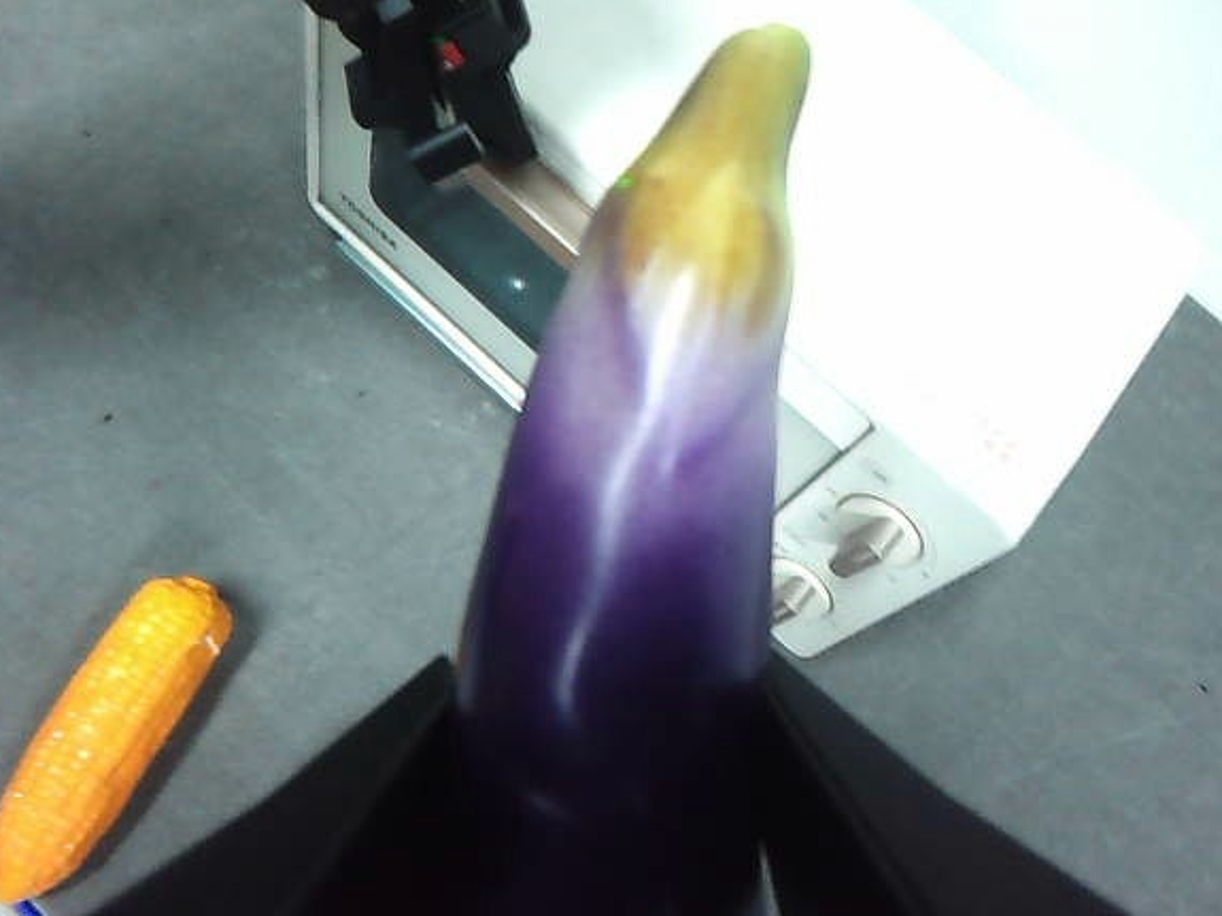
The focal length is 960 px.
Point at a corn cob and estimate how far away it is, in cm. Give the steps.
Pixel: (113, 734)
Opposite edges: (52, 708), (147, 769)
Apparent size = sqrt((147 - 52)^2 + (769 - 708)^2) = 113 px
Real size ≈ 4.5 cm
Distance from the camera = focal length * real size / apparent size = 960 * 4.5 / 113 = 38.2 cm
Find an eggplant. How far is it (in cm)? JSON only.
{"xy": [634, 500], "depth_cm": 8.8}
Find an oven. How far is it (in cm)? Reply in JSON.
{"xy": [1006, 290], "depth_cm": 38.7}
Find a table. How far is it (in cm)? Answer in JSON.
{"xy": [113, 328], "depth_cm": 49.9}
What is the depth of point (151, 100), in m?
0.567
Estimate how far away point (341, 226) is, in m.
0.524
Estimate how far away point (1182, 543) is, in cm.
62.6
